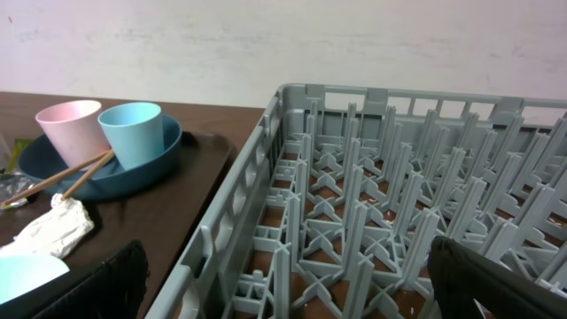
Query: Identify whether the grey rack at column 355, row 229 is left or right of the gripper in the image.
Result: That's right.
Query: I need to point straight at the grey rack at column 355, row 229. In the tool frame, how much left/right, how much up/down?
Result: Shift 6.0 cm right and 7.9 cm down.
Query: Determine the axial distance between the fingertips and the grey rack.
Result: Approximately 11.7 cm.
